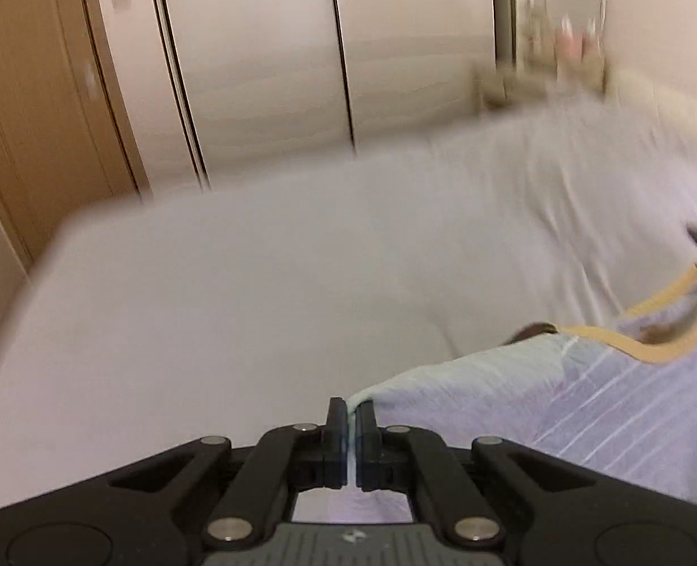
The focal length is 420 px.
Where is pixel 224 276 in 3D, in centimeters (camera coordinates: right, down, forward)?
(-23.3, -1.4, 77.9)

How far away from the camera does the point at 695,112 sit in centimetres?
98.7

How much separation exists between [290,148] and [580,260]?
4.591 ft

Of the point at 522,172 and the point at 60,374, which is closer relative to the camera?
the point at 60,374

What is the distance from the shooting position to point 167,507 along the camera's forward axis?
0.206 ft

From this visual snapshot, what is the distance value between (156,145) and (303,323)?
132.5cm

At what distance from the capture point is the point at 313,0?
1468 mm

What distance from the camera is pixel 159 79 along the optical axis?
1425 millimetres

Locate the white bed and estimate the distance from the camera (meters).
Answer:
(249, 284), 0.752 meters

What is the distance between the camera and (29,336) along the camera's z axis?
69.2 centimetres

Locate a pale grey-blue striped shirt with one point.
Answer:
[616, 398]

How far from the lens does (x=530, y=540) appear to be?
5.3 centimetres

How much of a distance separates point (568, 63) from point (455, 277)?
1510mm

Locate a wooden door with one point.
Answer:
(24, 87)

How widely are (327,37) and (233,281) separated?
4.338ft

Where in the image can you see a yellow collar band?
(665, 352)

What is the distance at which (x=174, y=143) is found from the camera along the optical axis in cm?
159.2

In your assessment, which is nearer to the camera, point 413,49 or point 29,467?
point 29,467

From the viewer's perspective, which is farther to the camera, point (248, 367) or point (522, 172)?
point (522, 172)

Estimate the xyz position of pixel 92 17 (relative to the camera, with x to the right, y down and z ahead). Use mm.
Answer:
(-975, -1042, 1155)

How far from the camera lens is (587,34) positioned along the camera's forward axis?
139.7 centimetres
